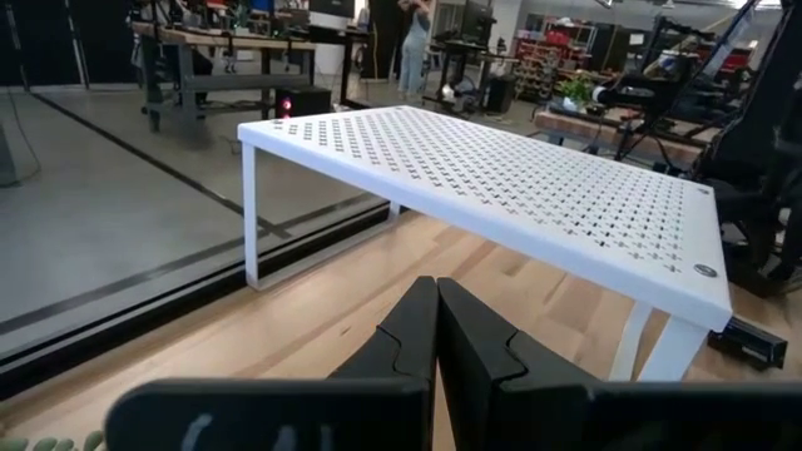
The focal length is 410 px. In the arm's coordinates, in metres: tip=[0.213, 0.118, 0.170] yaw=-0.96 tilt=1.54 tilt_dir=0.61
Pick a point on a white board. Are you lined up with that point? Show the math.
White board: at (503, 188)
Spot straight below the gripper: below the image
Error right in the image ≈ 0.052 m
Error up in the image ≈ 0.151 m
Image right, in the arm's axes = (cos(yaw), sin(yaw)) = (cos(-0.96), sin(-0.96)) = (0.574, -0.819)
Image up, in the arm's axes = (-sin(yaw), cos(yaw)) = (0.819, 0.574)
Move = error right × image right + error up × image up = 0.052 × (0.574, -0.819) + 0.151 × (0.819, 0.574) = (0.154, 0.044) m
New position = tip + move = (0.213, 0.118) + (0.154, 0.044) = (0.367, 0.162) m
Distance to move = √(0.154² + 0.044²) = 0.160 m
Lined up (within 0.02 m)? 0.160 ≥ 0.02, so no
